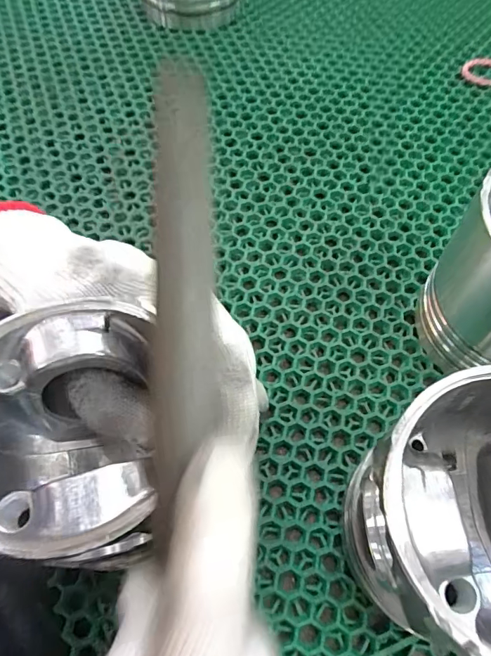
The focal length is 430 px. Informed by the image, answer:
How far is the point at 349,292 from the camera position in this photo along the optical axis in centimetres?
27.1

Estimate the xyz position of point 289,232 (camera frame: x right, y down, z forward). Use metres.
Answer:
(0.032, -0.061, 0.299)

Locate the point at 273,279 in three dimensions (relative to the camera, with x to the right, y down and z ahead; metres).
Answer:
(0.020, -0.028, 0.279)

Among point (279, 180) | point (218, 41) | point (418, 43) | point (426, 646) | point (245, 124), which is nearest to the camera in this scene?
point (426, 646)

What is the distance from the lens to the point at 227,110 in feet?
1.197

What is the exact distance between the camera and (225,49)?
404mm

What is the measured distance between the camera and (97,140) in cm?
35.4

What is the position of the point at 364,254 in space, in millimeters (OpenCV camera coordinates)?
(80, -45, 286)

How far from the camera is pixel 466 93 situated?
36.6 centimetres

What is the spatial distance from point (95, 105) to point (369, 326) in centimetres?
28.3

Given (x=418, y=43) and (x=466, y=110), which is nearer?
(x=466, y=110)

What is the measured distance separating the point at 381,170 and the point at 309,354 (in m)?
0.162

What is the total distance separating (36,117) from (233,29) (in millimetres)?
188

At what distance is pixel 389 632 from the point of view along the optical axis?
0.175 meters

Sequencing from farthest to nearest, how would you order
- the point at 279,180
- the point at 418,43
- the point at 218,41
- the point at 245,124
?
the point at 418,43, the point at 218,41, the point at 245,124, the point at 279,180

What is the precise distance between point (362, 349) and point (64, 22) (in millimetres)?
397

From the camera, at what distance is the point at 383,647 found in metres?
0.173

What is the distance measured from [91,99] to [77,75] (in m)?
0.033

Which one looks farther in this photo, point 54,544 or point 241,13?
point 241,13

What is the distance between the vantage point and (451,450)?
0.596 feet

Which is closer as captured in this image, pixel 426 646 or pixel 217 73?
pixel 426 646

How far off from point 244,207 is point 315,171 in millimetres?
62

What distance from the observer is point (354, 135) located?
1.128 ft
